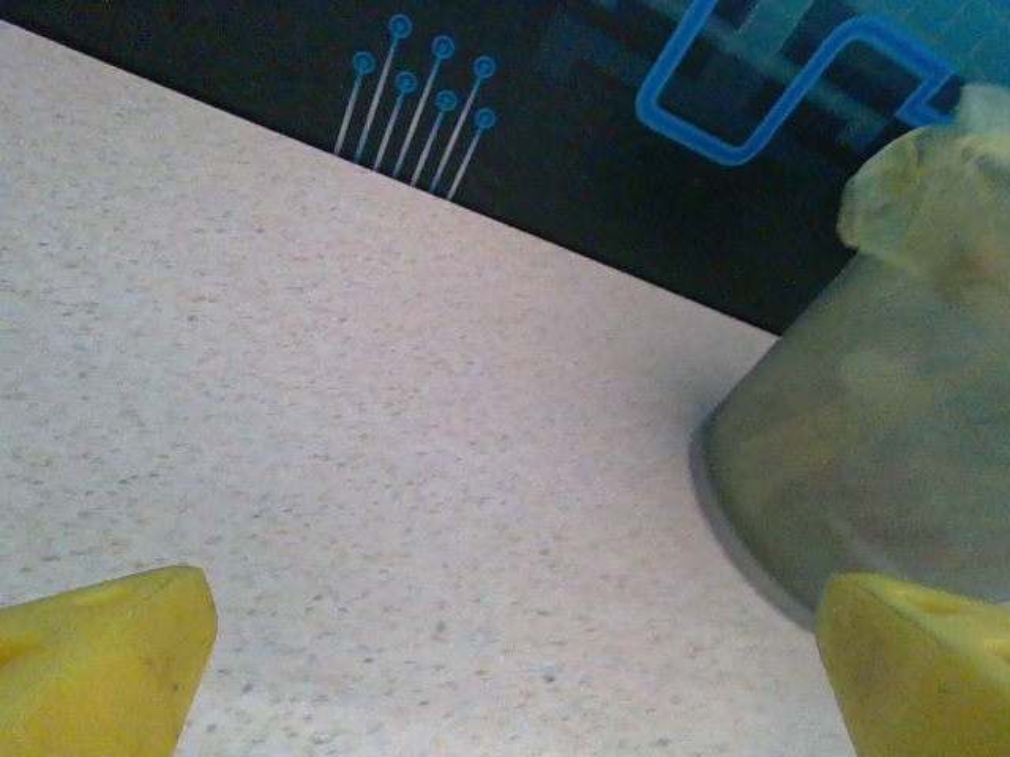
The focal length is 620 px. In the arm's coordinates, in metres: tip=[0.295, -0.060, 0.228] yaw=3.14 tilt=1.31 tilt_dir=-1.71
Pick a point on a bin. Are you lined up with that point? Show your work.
Bin: at (884, 458)
Going straight down, the gripper lands: below the picture
Offset right in the picture ~ 0.272 m
Offset up in the picture ~ 0.178 m
Picture right, in the arm's axes = (cos(yaw), sin(yaw)) = (cos(3.14), sin(3.14)) = (-1.000, 0.002)
Picture up, in the arm's axes = (-sin(yaw), cos(yaw)) = (-0.002, -1.000)
Move = offset right * picture right + offset up * picture up = 0.272 * (-1.000, 0.002) + 0.178 * (-0.002, -1.000) = (-0.272, -0.177) m
Goal = tip + move = (0.295, -0.060) + (-0.272, -0.177) = (0.023, -0.237) m
Length of the move = sqrt((-0.272)**2 + (-0.177)**2) = 0.325 m
Lined up (within 0.02 m)? 0.325 >= 0.02, so no
